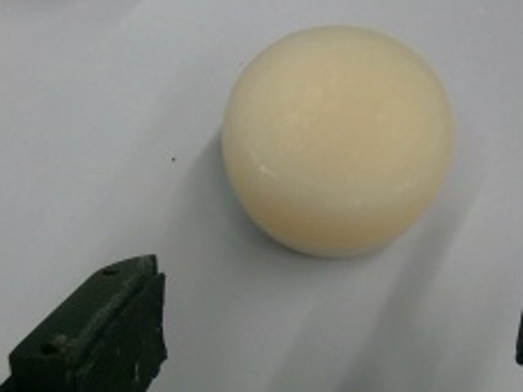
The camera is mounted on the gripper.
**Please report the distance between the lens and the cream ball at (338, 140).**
The depth is 13.1cm.

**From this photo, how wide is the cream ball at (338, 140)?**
roughly 6.4cm

